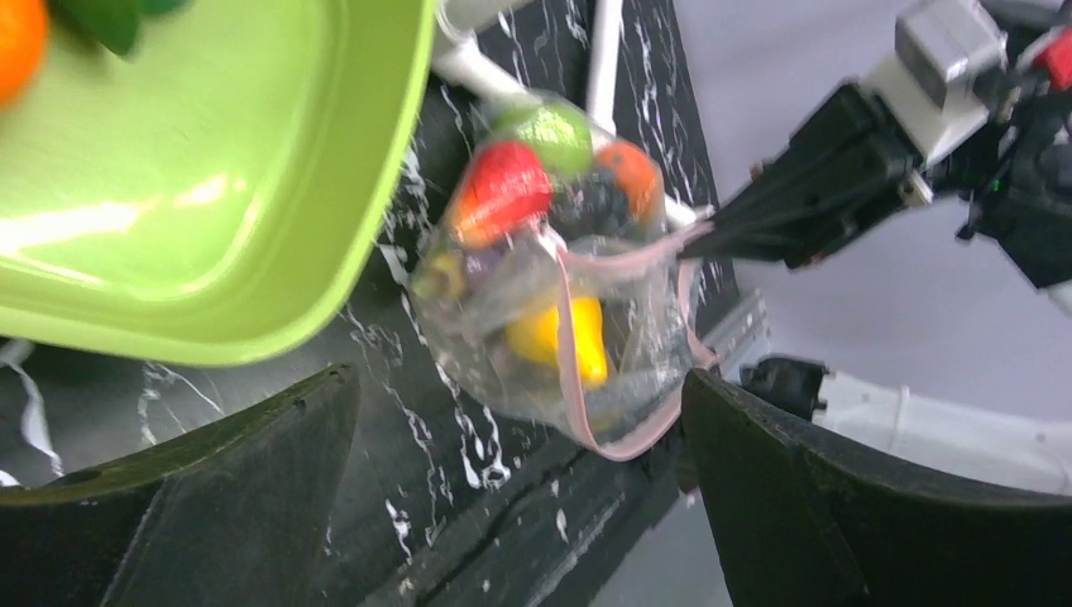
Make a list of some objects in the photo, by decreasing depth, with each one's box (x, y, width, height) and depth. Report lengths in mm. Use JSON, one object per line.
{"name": "orange toy fruit", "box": [595, 142, 67, 79], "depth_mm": 390}
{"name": "green toy fruit", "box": [492, 102, 102, 76], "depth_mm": 373}
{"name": "red toy vegetable", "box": [449, 142, 105, 106], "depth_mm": 336}
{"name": "green plastic bowl", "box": [0, 0, 437, 365], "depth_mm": 276}

